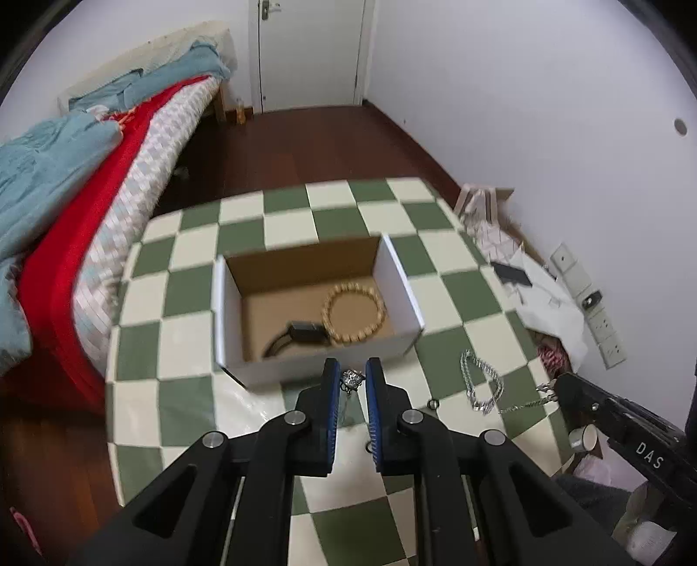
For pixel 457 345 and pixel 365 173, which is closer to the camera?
pixel 457 345

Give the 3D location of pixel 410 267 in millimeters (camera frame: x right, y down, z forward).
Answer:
(81, -38, 360)

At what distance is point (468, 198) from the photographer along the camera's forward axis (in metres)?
0.732

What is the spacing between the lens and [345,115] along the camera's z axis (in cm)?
176.8

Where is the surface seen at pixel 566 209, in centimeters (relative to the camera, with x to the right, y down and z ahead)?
(70.6, -28.1, 62.6)

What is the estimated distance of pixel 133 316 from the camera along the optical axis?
27.7 centimetres

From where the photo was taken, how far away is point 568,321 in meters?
0.562

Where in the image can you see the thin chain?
(522, 407)

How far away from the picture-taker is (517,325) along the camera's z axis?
324 millimetres

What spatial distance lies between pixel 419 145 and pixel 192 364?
5.258 feet

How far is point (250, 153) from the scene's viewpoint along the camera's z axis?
1341 millimetres

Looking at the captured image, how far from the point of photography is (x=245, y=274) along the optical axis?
0.936ft

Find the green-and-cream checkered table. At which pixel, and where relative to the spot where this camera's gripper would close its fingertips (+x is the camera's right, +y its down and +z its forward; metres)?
[183, 305], offset (-0.215, -0.022, 0.165)

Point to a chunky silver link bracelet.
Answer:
[481,383]

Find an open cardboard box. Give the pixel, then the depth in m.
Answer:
[404, 279], 0.257 m

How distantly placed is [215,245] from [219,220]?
0.058 meters

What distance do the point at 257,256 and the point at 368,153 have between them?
140.2 cm

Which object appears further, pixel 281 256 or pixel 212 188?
pixel 212 188

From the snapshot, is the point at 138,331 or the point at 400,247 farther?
the point at 400,247

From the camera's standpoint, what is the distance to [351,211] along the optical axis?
1.359 ft

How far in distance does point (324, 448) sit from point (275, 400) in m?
0.208

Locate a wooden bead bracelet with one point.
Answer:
(353, 315)
